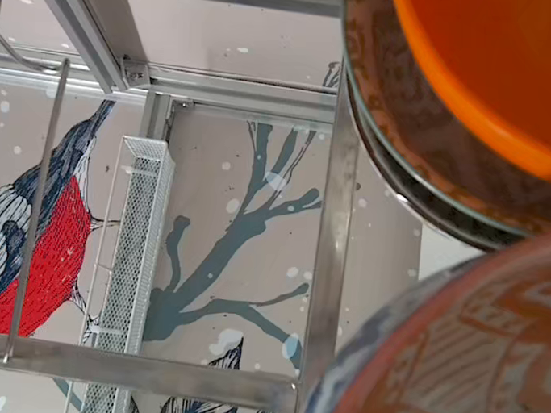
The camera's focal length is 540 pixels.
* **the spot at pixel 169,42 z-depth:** 66.7 centimetres
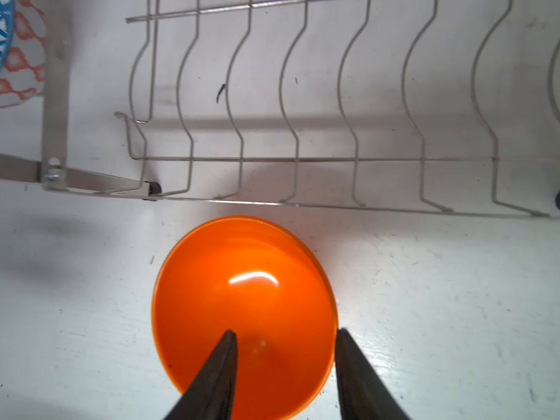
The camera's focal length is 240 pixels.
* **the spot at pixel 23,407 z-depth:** 24.5 centimetres
